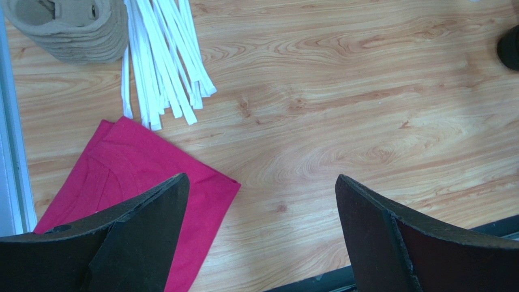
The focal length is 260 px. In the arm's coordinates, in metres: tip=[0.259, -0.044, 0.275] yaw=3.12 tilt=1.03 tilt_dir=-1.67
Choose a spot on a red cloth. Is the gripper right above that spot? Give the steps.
Red cloth: pixel (128, 160)
Spot straight below the gripper: (241, 185)
Offset right in the image ≈ -0.161 m
Offset up in the image ≈ 0.031 m
Image right, in the arm's axes = (cos(yaw), sin(yaw)) = (cos(3.12), sin(3.12)) = (-1.000, 0.022)
Image up, in the arm's axes = (-sin(yaw), cos(yaw)) = (-0.022, -1.000)
Move = offset right × image right + offset up × image up = -0.161 × (-1.000, 0.022) + 0.031 × (-0.022, -1.000) = (0.160, -0.035) m
Goal = tip + move = (0.259, -0.044) + (0.160, -0.035) = (0.419, -0.079) m
Length of the move = √(0.160² + (-0.035)²) = 0.164 m
Lined up (within 0.02 m)? 0.164 ≥ 0.02, so no
